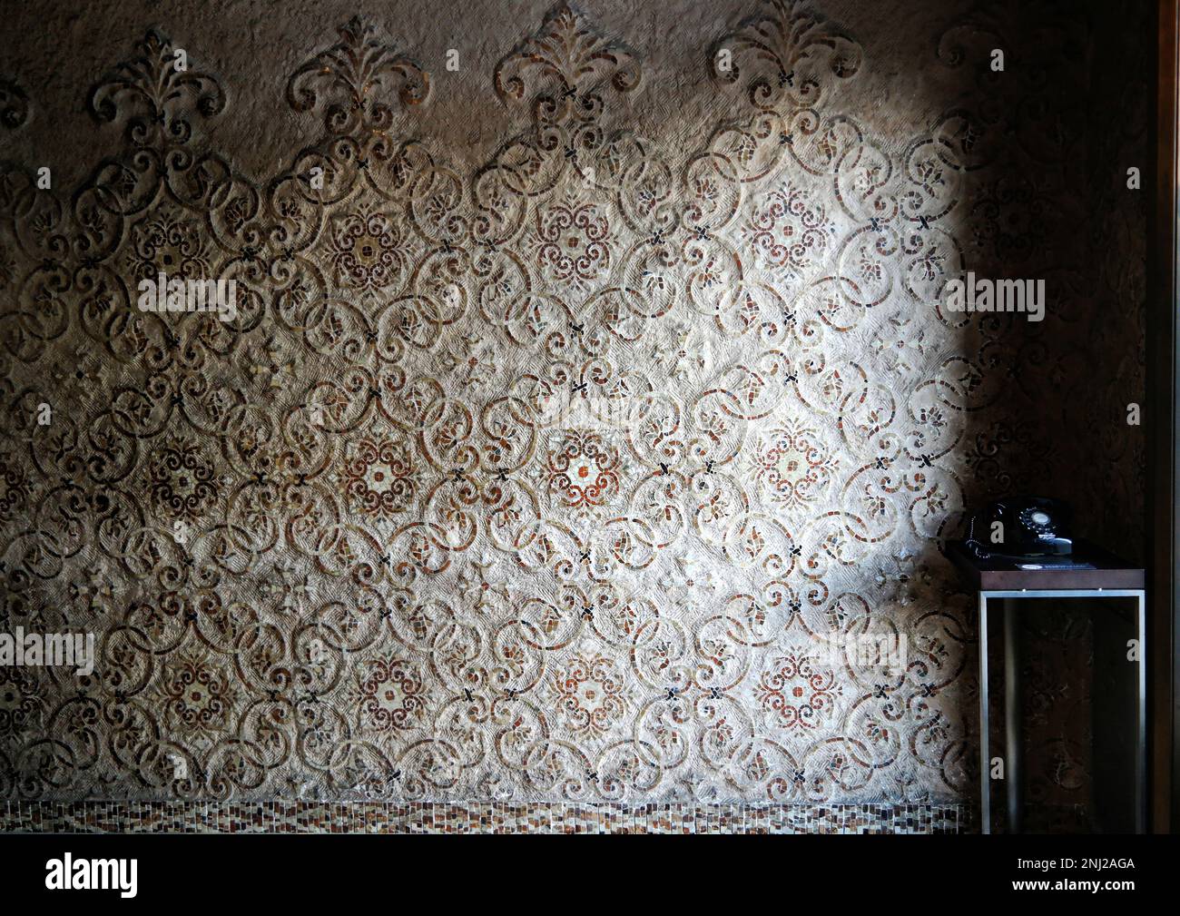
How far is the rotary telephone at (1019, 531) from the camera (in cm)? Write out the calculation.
Edges: (963, 541), (1074, 541)
Physical span parallel to the image plane ≈ 27.6 cm
Span in pixels = 1074 - 963 = 111 px
Focal length ≈ 850 px
Distance from the camera = focal length * physical span / span in pixels = 850 * 27.6 / 111 = 211.4 cm
